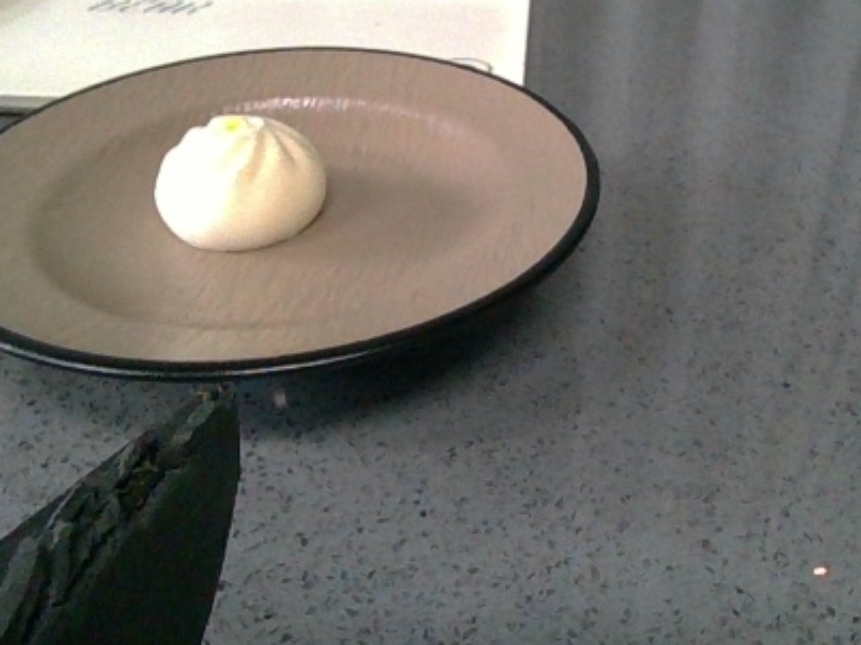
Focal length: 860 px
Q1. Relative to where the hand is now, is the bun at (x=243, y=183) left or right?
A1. Left.

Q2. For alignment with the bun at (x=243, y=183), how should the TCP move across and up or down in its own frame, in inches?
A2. Left: 3.8 inches, down: 2.5 inches.

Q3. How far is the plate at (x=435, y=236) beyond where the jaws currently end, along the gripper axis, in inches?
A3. 7.6 inches.

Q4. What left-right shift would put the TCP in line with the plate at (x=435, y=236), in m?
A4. Left: 0.031 meters.

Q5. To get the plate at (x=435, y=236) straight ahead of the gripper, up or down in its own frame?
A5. Down.

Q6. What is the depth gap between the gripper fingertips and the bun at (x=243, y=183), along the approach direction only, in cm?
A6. 18.2 centimeters.

